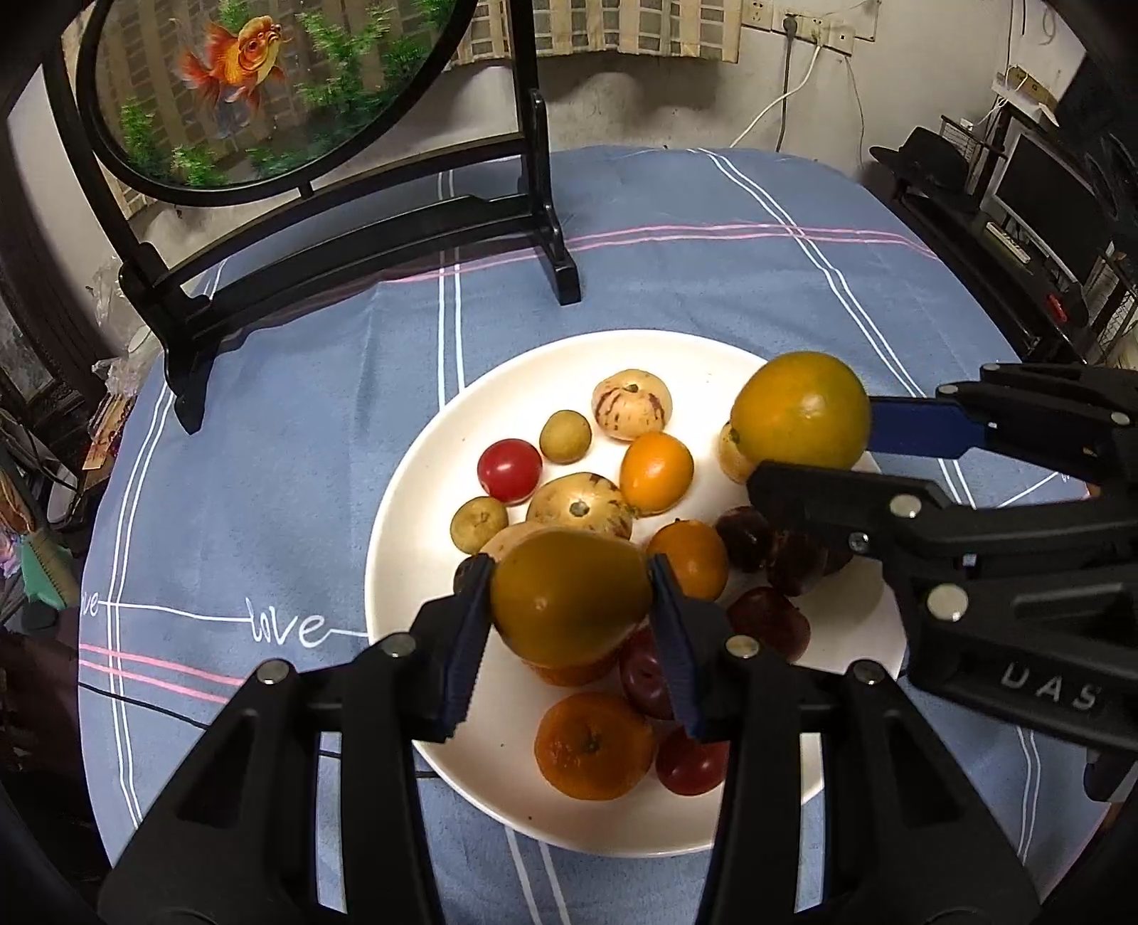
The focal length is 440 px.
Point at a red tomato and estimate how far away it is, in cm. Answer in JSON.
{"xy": [507, 464], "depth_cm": 20.0}
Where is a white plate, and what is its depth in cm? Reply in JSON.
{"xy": [488, 763], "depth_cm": 14.4}
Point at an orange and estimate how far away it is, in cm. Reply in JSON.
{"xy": [804, 409], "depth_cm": 9.9}
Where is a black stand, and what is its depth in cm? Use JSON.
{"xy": [361, 258], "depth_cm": 29.6}
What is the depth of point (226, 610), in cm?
18.9
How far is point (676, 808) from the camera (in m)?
0.13
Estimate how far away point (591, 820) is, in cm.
12.6
